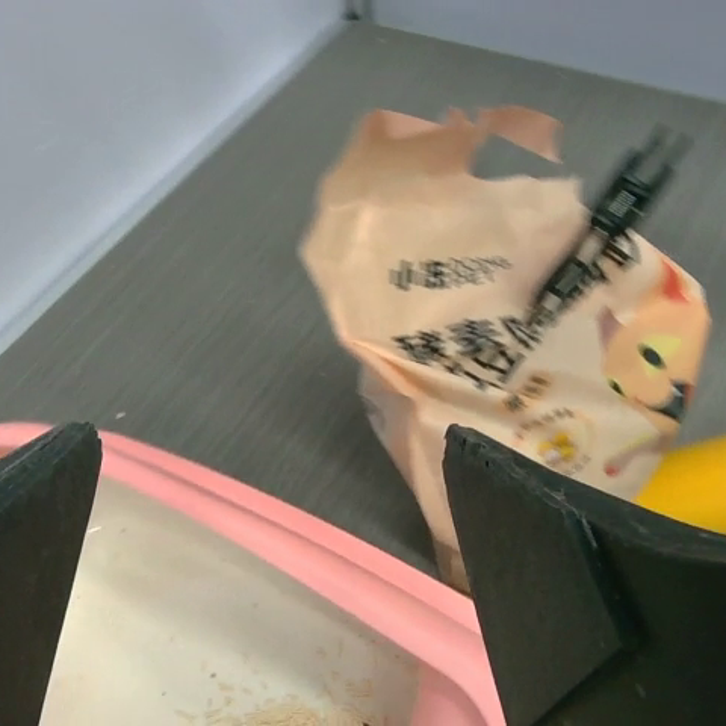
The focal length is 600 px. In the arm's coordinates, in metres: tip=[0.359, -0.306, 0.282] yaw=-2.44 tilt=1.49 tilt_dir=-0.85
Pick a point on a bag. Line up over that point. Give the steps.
Bag: at (428, 257)
Where the gripper would land: (345, 591)
Error right in the picture ≈ 0.058 m
Error up in the picture ≈ 0.132 m
Picture right, in the arm's axes = (cos(yaw), sin(yaw)) = (cos(-2.44), sin(-2.44)) = (-0.764, -0.645)
Picture up, in the arm's axes = (-sin(yaw), cos(yaw)) = (0.645, -0.764)
Move = error right * picture right + error up * picture up = 0.058 * (-0.764, -0.645) + 0.132 * (0.645, -0.764) = (0.041, -0.138) m
New position = tip + move = (0.359, -0.306) + (0.041, -0.138) = (0.400, -0.444) m
Distance to move = sqrt(0.041^2 + (-0.138)^2) = 0.144 m
Lined up to begin with (within 0.02 m)? 0.144 >= 0.02, so no
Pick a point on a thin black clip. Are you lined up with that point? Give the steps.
Thin black clip: at (643, 174)
Where the gripper would land: (345, 591)
Error right in the picture ≈ 0.158 m
Error up in the picture ≈ 0.153 m
Picture right, in the arm's axes = (cos(yaw), sin(yaw)) = (cos(-2.44), sin(-2.44)) = (-0.764, -0.645)
Picture up, in the arm's axes = (-sin(yaw), cos(yaw)) = (0.645, -0.764)
Move = error right * picture right + error up * picture up = 0.158 * (-0.764, -0.645) + 0.153 * (0.645, -0.764) = (-0.022, -0.219) m
New position = tip + move = (0.359, -0.306) + (-0.022, -0.219) = (0.337, -0.525) m
Distance to move = sqrt((-0.022)^2 + (-0.219)^2) = 0.220 m
Lined up (within 0.02 m)? 0.220 >= 0.02, so no
